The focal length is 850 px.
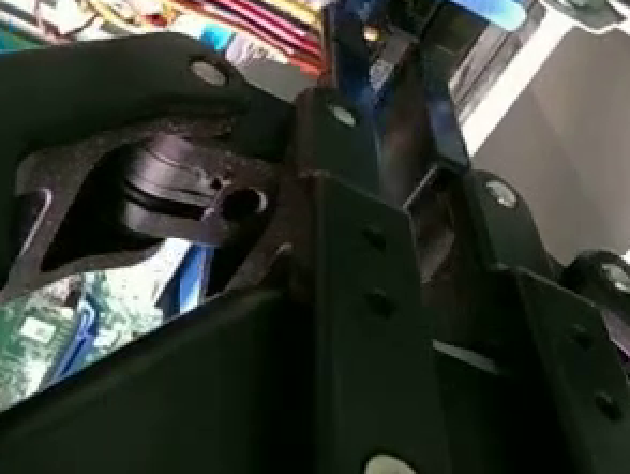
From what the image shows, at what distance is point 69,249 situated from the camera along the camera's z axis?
0.340ft

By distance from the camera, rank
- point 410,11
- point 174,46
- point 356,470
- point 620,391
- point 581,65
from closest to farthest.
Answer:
point 356,470 → point 620,391 → point 174,46 → point 410,11 → point 581,65

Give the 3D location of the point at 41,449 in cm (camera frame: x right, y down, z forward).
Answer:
(-2.0, 1.6, 6.5)

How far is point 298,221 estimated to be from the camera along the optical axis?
0.098 m

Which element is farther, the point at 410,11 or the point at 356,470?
the point at 410,11

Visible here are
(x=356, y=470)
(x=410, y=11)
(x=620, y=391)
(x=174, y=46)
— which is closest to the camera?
(x=356, y=470)

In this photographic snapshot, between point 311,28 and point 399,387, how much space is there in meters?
0.093

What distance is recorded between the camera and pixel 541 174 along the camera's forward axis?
0.257 m

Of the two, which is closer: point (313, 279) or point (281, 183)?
point (313, 279)

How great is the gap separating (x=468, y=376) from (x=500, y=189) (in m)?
0.043

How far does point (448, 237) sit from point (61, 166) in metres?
0.056

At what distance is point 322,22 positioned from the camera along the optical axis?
15.2cm

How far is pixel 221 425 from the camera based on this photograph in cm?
7.4

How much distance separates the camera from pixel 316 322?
0.264 feet

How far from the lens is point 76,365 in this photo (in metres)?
0.389

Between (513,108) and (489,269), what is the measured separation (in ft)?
0.637

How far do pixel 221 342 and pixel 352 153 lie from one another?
0.125ft

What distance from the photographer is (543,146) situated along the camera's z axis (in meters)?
0.261

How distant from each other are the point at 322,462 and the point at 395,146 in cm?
8.2

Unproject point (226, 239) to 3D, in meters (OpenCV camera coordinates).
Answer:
(-0.012, 0.000, 0.114)

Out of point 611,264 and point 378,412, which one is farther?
point 611,264

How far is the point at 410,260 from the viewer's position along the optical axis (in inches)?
3.69

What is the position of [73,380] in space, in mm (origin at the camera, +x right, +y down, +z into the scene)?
(-20, 12, 73)
